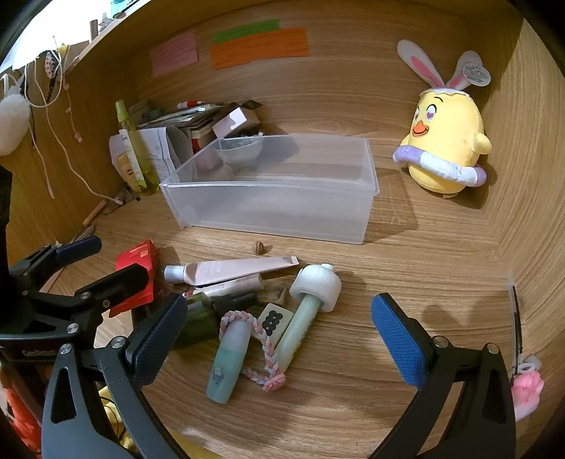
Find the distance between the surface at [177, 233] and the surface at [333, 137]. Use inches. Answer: Estimated: 11 in.
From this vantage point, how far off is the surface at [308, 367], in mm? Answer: About 148 mm.
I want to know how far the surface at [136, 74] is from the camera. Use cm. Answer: Estimated at 38 cm.
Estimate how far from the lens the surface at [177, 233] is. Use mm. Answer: Its depth is about 295 mm.
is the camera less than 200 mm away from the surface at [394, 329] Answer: yes
